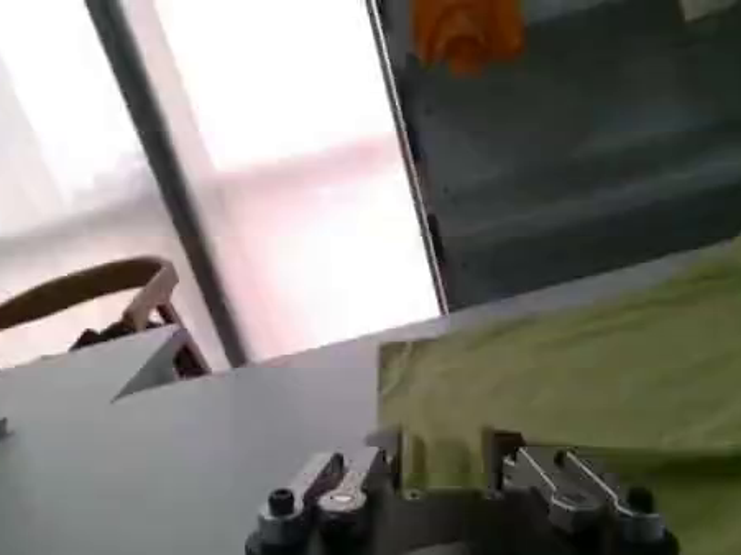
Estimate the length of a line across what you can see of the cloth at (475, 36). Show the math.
Physical size: about 18.3 cm
Endpoints: (414, 36), (523, 36)
Apparent size = 523 - 414 = 109 px
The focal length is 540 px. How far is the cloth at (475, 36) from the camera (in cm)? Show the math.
Depth = focal length * physical size / apparent size = 540 * 18.3 / 109 = 90.7 cm
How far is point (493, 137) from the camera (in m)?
1.338
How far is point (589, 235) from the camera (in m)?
1.403
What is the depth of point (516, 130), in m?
1.336
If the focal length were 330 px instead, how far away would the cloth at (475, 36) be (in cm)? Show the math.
Depth = focal length * physical size / apparent size = 330 * 18.3 / 109 = 55.4 cm
